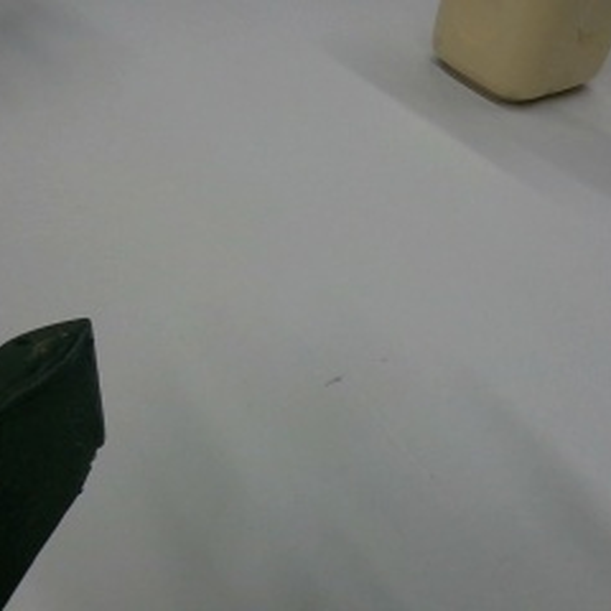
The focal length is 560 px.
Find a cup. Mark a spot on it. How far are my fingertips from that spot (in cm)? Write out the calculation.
Where the fingertips would meet: pixel (361, 337), depth ~ 11.2 cm
Cup: pixel (528, 47), depth ~ 28.1 cm
Ahead = object depth - fingertip depth = 28.1 - 11.2 = 16.9 cm
Right of the fingertips ~ 9.9 cm
Down from the fingertips ~ -13.8 cm
Straight-line distance = sqrt(ahead**2 + right**2 + down**2) = sqrt(16.9**2 + 9.9**2 + (-13.8)**2) = 24.0 cm
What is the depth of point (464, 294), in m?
0.206
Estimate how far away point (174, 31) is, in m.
0.352
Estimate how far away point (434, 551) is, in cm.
14.2
